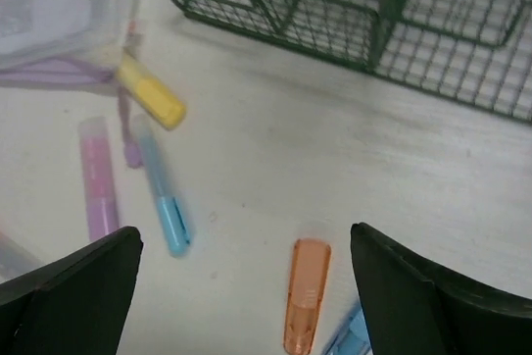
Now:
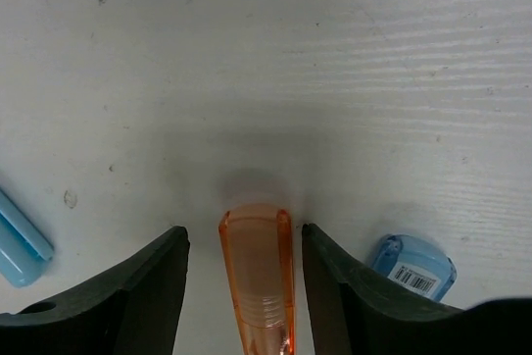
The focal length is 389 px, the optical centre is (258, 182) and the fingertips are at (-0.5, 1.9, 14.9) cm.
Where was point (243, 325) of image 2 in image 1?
[290, 306]
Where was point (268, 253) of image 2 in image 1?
[317, 263]
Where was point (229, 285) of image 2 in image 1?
[290, 277]
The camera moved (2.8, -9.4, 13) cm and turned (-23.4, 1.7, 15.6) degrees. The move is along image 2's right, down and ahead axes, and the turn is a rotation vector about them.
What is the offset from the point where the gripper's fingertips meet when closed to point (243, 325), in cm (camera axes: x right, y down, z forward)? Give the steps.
Match in image 1: (290, 306)
Lens distortion: small
Corrected for the turn = (290, 306) rotated by (23.4, -1.7, -15.6) degrees = (287, 134)
Disparity in y = 134 − 325 = -191 px
Pixels from centre = 134 − 182 = -48 px
Depth = (focal length × move down − pixels from centre × move ahead) / disparity = (389 × (-9.4) − (-48) × 13) / (-191) = (-3656.6 − (-624)) / (-191) = -3032.6 / (-191) = 15.9 cm
Right of the camera = (x − centre x) × depth / focal length = (243 − 258) × 15.9 / 389 = -0.6 cm
Down from the camera = (y − centre y) × depth / focal length = (325 − 182) × 15.9 / 389 = 5.8 cm
Offset = (right, down, depth) − fingertips = (-0.6, 5.8, 15.9) − (-0.5, 1.9, 14.9) = (-0.1, 3.9, 1.0) cm
Between the fingers? no
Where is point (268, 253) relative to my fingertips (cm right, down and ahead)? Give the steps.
Match in image 1: (317, 263)
Lens distortion: small
Corrected for the turn = (317, 263) rotated by (23.4, -1.7, -15.6) degrees = (303, 86)
Disparity in y = 86 − 253 = -167 px
Pixels from centre = 86 − 182 = -96 px
Depth = (focal length × move down − pixels from centre × move ahead) / disparity = (389 × (-9.4) − (-96) × 13) / (-167) = (-3656.6 − (-1248)) / (-167) = -2408.6 / (-167) = 14.4 cm
Right of the camera = (x − centre x) × depth / focal length = (268 − 258) × 14.4 / 389 = 0.4 cm
Down from the camera = (y − centre y) × depth / focal length = (253 − 182) × 14.4 / 389 = 2.6 cm
Offset = (right, down, depth) − fingertips = (0.4, 2.6, 14.4) − (-0.5, 1.9, 14.9) = (0.9, 0.7, -0.5) cm
Between the fingers? yes
